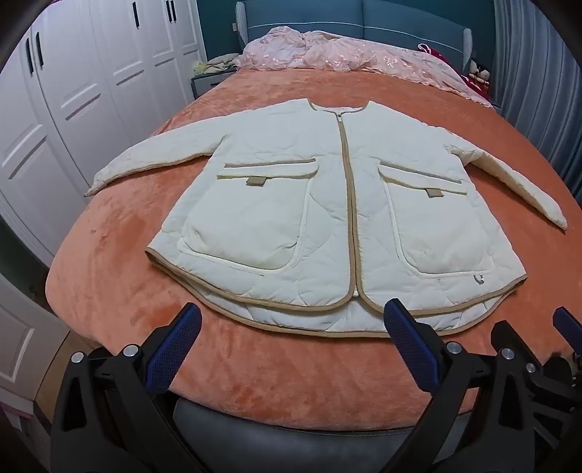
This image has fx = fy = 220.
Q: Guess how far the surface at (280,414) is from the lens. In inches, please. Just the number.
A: 6.4
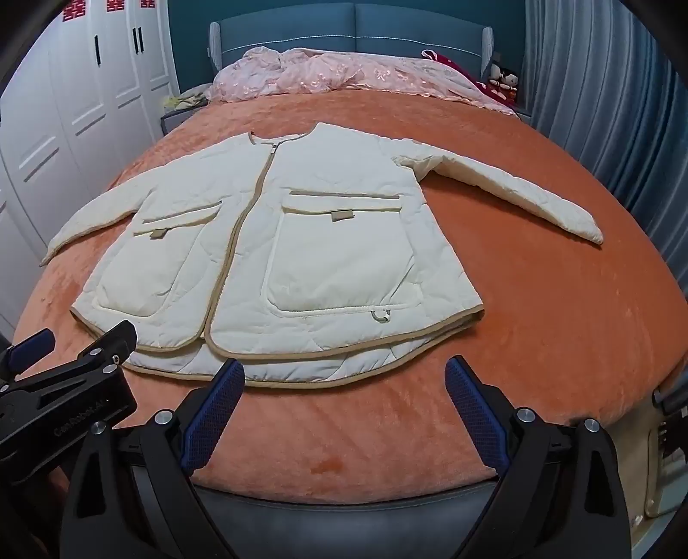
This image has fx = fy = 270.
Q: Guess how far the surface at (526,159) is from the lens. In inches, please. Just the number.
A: 23.1
